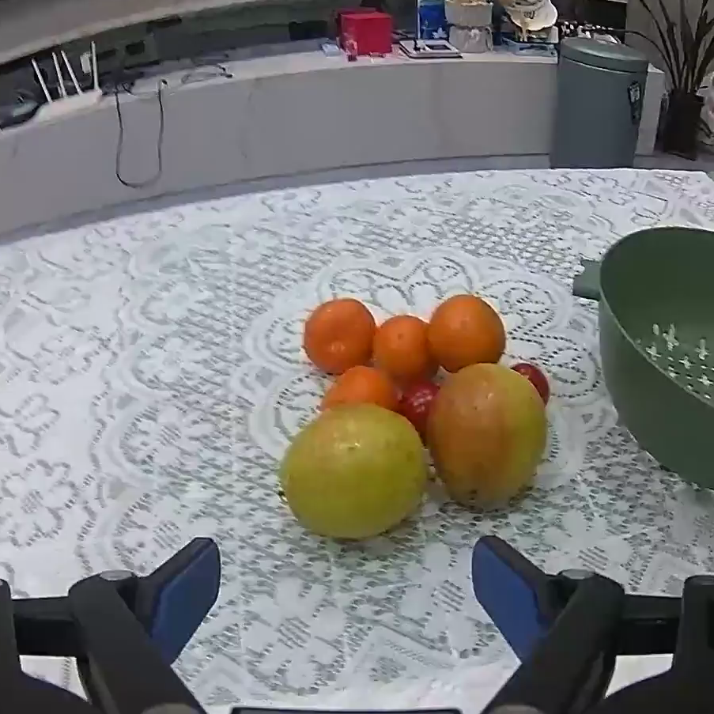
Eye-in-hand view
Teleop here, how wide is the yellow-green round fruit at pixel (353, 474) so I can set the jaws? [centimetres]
6.7
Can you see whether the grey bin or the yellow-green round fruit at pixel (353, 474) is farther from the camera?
grey bin
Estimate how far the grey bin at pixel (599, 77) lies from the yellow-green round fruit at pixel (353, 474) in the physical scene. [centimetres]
146.2
